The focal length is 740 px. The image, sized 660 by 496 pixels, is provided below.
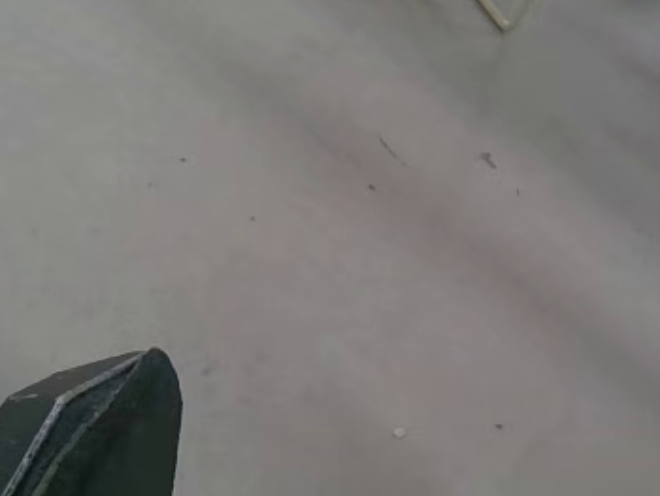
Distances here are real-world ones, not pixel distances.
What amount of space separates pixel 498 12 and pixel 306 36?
9.8 centimetres

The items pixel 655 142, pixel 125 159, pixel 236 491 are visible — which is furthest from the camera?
pixel 655 142

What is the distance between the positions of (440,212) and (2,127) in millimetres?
111

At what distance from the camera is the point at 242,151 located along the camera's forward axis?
198 millimetres

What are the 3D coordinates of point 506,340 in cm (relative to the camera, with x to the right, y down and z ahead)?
(4.2, 2.2, 17.6)

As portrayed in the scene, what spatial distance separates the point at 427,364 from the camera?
0.536 feet

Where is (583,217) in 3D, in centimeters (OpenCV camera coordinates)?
(7.6, -0.9, 22.5)

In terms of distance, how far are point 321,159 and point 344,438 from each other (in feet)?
0.289

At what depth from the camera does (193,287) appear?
160 mm

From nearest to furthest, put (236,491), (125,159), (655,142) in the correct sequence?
(236,491), (125,159), (655,142)

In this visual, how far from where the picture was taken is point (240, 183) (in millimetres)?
189

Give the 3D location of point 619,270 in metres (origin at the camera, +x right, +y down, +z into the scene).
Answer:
(0.083, 0.006, 0.211)

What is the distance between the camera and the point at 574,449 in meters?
0.157

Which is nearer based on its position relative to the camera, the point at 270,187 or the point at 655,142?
the point at 270,187

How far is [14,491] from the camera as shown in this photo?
0.204 feet

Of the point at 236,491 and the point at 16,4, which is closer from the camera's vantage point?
the point at 236,491

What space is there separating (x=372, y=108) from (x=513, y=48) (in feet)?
0.300

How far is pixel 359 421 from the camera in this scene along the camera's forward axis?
0.147m

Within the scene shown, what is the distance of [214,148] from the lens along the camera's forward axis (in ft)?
0.644

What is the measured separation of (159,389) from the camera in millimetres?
92

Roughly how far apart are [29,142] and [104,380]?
0.114m

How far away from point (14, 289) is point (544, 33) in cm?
24.5

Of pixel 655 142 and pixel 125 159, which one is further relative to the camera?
pixel 655 142
